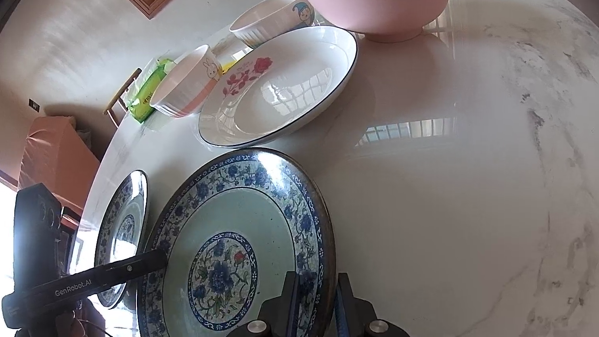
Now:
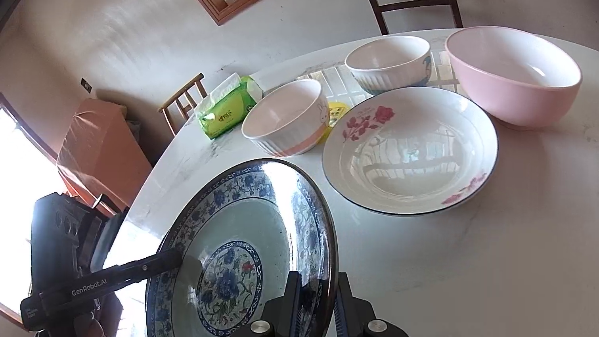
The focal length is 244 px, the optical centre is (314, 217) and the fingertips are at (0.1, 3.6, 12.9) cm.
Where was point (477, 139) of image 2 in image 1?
[345, 60]
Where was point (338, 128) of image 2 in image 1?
[220, 86]
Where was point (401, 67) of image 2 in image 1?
[273, 17]
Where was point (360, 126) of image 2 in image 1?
[240, 80]
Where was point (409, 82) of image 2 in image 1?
[285, 29]
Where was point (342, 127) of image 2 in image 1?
[223, 85]
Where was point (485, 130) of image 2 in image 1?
[348, 48]
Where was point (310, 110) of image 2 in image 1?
[196, 69]
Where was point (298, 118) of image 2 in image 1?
[185, 77]
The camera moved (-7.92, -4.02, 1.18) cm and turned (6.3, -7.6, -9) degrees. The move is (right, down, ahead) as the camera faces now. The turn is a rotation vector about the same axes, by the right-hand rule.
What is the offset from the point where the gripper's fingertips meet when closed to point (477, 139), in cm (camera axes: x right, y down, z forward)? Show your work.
In image 1: (345, 60)
Lens distortion: too large to triangulate
Depth ~ 18.2 cm
Right of the camera ~ 15.2 cm
Down from the camera ~ -7.3 cm
Offset = (right, down, depth) - fingertips = (15.2, -7.3, 18.2) - (0.1, 3.6, 12.9) = (15.1, -10.9, 5.3) cm
Between the fingers? no
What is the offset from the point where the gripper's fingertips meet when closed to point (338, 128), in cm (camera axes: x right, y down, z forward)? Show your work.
In image 1: (220, 86)
Lens distortion: too large to triangulate
Depth ~ 25.4 cm
Right of the camera ~ 2.7 cm
Down from the camera ~ -9.7 cm
Offset = (right, down, depth) - fingertips = (2.7, -9.7, 25.4) - (0.1, 3.6, 12.9) = (2.6, -13.3, 12.5) cm
Between the fingers? no
